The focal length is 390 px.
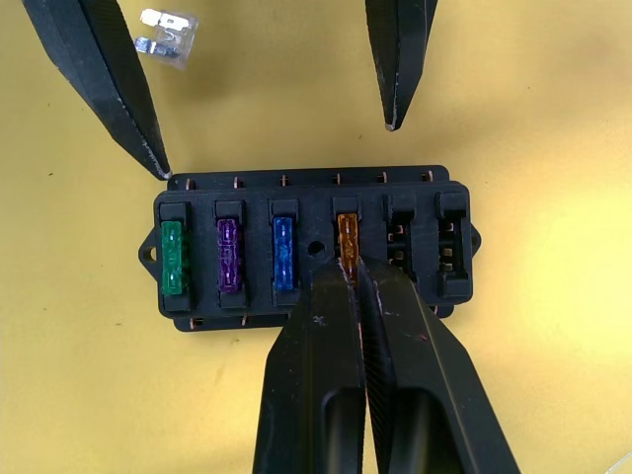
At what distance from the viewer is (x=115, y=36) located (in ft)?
0.326

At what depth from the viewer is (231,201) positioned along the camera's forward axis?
0.357 ft

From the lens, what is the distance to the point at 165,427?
132 millimetres

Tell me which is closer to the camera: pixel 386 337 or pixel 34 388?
pixel 386 337

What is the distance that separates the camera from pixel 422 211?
0.374ft

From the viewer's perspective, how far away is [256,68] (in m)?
0.134

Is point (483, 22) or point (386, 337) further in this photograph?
point (483, 22)

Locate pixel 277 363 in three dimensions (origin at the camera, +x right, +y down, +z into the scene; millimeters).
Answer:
(-6, 21, 62)

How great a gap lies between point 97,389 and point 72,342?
0.018m

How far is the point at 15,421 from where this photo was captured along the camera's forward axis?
0.127 metres

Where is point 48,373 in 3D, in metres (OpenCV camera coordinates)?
(-0.090, 0.047, 0.129)

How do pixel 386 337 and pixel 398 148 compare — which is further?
pixel 398 148

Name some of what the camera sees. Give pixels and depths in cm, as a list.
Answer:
- amber fuse [346, 235]: 11.0 cm
- black fuse box [310, 242]: 11.0 cm

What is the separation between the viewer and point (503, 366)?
136mm

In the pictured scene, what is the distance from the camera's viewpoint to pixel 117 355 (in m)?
0.132

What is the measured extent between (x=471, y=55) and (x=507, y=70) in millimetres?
14

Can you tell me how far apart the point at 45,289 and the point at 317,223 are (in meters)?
0.096

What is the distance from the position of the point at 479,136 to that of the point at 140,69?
0.113 meters
